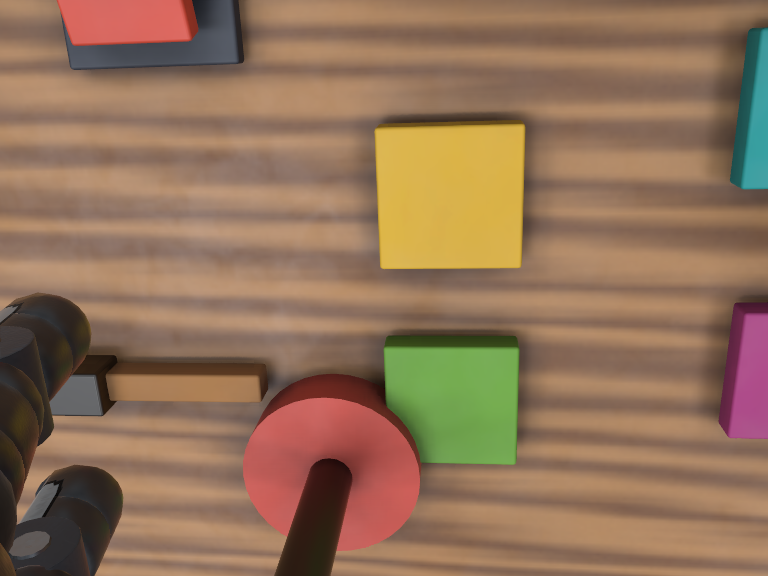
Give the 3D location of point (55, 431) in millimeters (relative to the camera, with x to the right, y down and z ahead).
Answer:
(-211, 92, 461)

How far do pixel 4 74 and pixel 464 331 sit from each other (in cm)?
28.8

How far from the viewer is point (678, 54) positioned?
0.352 m

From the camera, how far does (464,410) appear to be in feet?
1.338

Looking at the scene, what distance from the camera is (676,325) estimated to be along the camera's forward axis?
398 millimetres

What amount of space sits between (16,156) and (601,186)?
32.1 cm

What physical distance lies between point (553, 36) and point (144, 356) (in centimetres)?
29.4

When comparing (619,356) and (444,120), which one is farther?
(619,356)

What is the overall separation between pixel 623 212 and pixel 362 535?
239mm

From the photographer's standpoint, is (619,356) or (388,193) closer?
(388,193)

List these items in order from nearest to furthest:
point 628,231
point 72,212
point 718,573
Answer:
point 628,231, point 72,212, point 718,573

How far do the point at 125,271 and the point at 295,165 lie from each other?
121 mm

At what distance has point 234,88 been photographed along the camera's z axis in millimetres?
378

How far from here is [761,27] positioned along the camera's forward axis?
13.55 inches

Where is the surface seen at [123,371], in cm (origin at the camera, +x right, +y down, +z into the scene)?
(-15.4, 4.9, 42.6)

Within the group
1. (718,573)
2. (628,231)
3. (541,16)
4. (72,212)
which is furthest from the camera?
(718,573)

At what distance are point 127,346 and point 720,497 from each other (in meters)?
0.368

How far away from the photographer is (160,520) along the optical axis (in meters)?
0.477

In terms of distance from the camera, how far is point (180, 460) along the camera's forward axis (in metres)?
0.460

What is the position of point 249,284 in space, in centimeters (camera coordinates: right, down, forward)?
(-7.8, -0.2, 41.4)

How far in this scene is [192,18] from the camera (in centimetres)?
33.9

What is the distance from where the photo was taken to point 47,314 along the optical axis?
0.407 feet

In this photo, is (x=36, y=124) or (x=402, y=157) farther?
(x=36, y=124)
